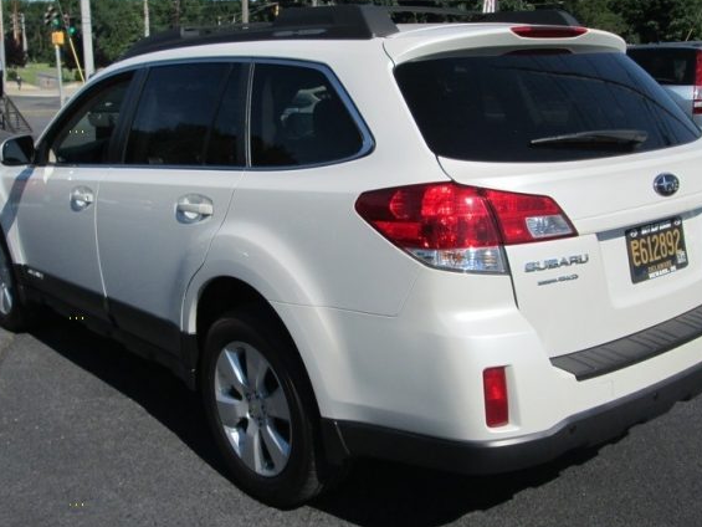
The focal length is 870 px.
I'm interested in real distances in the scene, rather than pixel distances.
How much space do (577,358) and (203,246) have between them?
4.98 feet

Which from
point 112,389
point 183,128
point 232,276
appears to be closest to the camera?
point 232,276

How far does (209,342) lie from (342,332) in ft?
2.81

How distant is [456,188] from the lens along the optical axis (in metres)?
2.74

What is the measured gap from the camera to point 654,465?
374cm

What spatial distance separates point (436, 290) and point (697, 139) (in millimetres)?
1648

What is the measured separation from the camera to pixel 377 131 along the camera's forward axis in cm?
294

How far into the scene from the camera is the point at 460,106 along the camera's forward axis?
3.00 meters

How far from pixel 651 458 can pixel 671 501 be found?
37 cm

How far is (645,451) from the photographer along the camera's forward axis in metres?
3.86

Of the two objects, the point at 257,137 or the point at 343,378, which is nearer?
the point at 343,378

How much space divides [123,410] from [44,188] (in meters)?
1.40

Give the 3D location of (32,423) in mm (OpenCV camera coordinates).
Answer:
(-1579, 793, 4272)

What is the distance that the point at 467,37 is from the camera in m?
3.15

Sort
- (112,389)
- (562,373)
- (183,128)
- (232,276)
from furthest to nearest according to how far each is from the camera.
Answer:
(112,389) → (183,128) → (232,276) → (562,373)

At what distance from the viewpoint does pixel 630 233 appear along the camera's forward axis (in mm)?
3075

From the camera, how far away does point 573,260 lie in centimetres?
286

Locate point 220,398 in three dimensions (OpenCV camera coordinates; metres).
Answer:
(-0.54, 0.56, 3.59)

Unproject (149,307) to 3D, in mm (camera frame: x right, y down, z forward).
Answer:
(-929, 204, 3985)

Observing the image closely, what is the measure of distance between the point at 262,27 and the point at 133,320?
1.50m

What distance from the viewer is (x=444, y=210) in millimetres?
2717

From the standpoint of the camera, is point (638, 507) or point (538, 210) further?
point (638, 507)

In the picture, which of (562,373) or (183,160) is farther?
(183,160)
